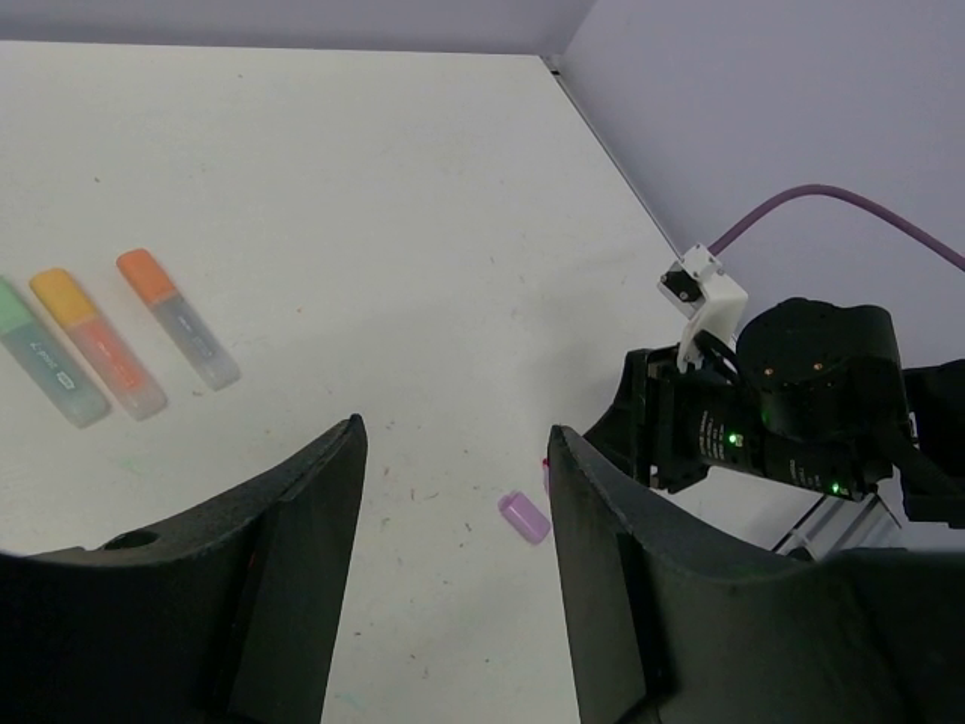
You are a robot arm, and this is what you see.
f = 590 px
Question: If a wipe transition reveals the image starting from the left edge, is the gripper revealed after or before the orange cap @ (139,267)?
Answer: after

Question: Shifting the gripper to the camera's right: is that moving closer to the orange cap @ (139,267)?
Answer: no

